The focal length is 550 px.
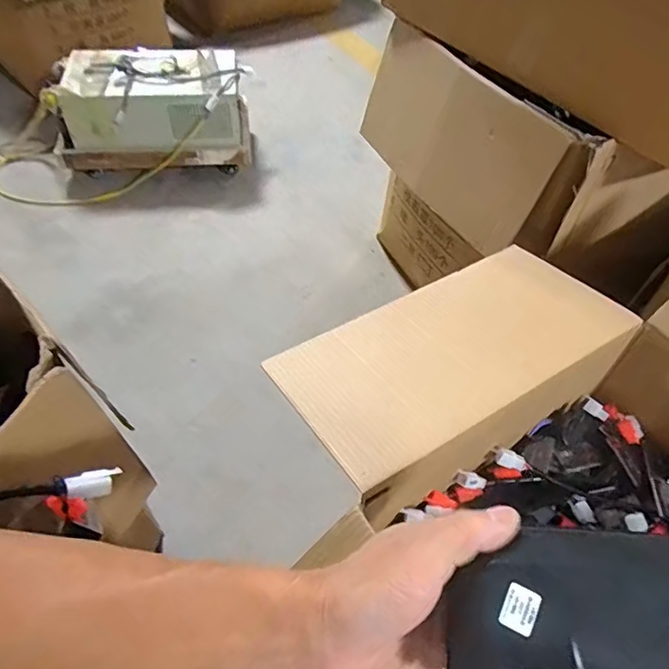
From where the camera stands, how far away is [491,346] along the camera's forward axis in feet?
2.299

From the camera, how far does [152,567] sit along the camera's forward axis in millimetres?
294

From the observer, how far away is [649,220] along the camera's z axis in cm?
81.2

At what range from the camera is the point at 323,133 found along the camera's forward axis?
4.883 feet

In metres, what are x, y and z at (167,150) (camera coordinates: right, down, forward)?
(-0.423, -0.468, 1.401)

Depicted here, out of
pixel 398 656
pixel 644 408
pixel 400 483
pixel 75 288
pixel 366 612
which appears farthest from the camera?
pixel 75 288

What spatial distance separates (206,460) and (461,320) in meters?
0.525

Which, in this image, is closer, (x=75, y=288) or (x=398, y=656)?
(x=398, y=656)

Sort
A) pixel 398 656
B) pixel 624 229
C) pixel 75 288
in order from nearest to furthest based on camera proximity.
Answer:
pixel 398 656, pixel 624 229, pixel 75 288

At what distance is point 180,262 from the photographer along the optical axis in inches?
52.35

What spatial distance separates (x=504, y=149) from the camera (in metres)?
0.789

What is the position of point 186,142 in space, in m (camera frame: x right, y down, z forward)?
(-0.366, -0.478, 1.372)

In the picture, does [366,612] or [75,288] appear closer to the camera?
[366,612]

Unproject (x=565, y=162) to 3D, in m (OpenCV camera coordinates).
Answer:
(0.310, -0.231, 0.729)

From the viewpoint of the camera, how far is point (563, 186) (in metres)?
0.747

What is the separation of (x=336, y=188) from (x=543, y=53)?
684 mm

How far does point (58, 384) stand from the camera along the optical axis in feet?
1.497

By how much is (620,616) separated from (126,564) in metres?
0.252

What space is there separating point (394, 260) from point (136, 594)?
3.390 ft

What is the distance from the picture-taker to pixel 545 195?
30.13 inches

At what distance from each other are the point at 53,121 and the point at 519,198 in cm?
123.4

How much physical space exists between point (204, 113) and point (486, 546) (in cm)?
125.8

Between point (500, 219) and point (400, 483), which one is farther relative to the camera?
point (500, 219)
